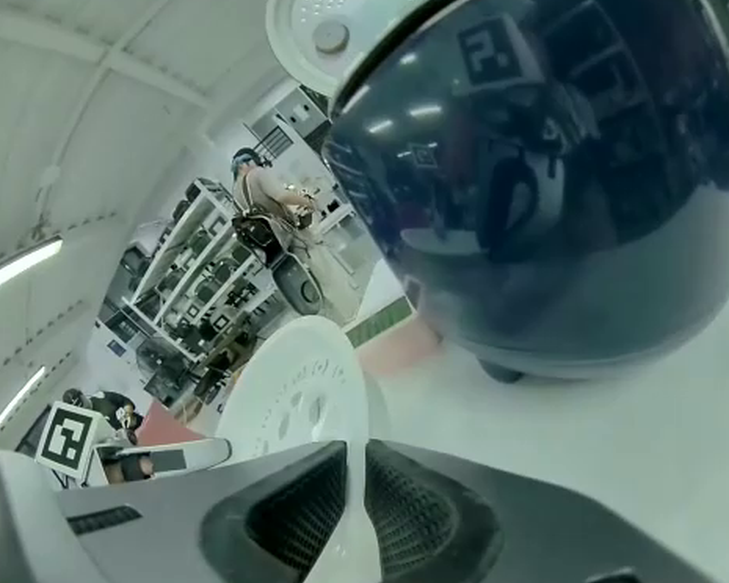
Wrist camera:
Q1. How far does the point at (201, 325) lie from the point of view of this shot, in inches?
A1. About 108.6 inches.

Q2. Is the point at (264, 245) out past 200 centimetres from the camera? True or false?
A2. False.

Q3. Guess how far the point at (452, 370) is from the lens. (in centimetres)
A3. About 22.7 centimetres.

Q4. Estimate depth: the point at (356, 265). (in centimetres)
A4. About 317.7 centimetres.

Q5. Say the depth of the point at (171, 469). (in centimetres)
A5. About 13.2 centimetres.

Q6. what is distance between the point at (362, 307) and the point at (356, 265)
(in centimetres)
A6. About 276.4 centimetres.

